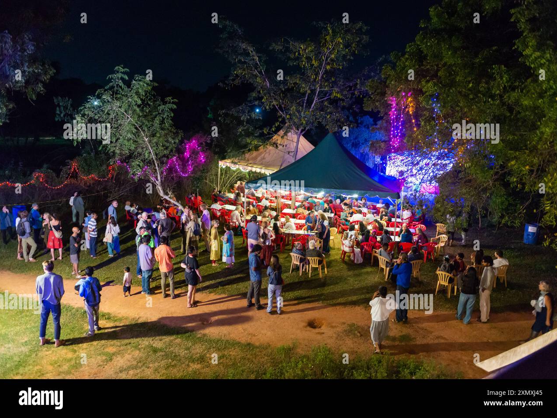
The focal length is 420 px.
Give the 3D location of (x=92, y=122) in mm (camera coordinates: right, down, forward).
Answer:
(-6293, -2924, 14337)

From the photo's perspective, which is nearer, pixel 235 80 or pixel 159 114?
pixel 159 114

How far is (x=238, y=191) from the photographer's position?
1609 centimetres

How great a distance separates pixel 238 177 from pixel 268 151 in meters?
2.31

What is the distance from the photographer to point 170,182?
1931 centimetres

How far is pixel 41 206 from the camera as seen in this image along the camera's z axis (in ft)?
50.7

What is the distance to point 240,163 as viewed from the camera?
19.2 m

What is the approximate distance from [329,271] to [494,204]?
6.94 m

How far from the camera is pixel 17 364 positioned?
6541 millimetres

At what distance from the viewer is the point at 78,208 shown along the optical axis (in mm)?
14458

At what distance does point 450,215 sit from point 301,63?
372 inches

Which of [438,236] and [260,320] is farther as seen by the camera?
[438,236]

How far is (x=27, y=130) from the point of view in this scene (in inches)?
1109

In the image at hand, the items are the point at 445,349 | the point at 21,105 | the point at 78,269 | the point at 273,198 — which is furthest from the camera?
the point at 21,105

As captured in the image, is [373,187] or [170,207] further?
[170,207]

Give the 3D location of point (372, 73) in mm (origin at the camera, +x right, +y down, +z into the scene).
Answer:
(3850, -5539, 17292)

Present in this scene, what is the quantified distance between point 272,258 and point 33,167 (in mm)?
23340

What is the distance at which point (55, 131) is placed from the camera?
1154 inches

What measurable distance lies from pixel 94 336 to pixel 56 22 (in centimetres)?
1336

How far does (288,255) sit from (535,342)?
8890 mm

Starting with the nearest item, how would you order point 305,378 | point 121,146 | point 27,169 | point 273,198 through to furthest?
point 305,378
point 121,146
point 273,198
point 27,169

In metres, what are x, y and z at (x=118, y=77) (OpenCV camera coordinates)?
(-4.96, -4.09, 13.18)

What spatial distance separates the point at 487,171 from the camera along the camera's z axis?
28.9 ft
